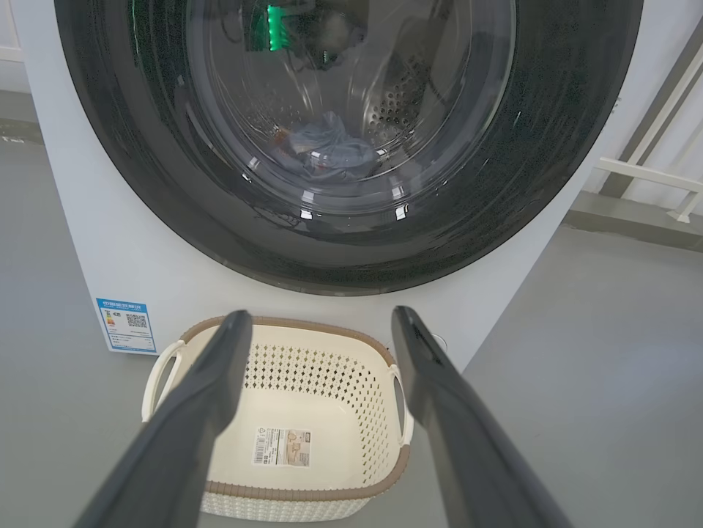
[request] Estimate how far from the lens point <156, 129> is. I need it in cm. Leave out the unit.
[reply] 32.6
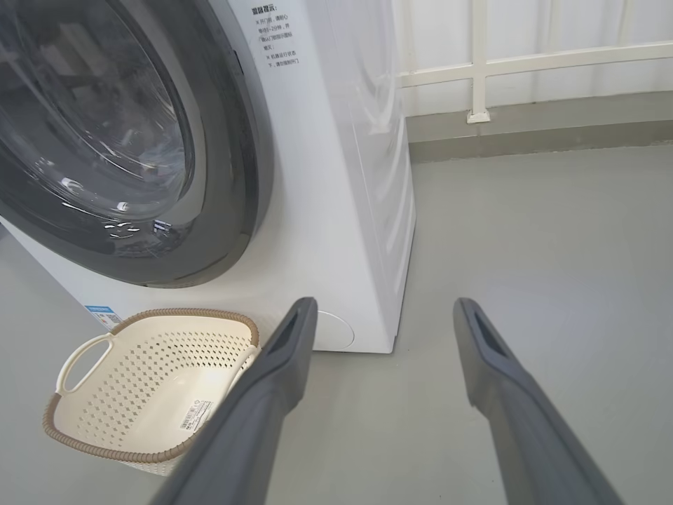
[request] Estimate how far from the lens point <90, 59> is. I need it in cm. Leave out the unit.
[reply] 36.7
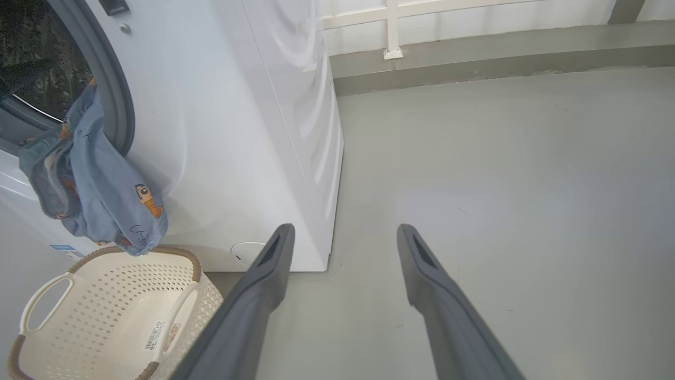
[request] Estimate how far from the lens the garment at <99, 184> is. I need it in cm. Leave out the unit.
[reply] 30.9
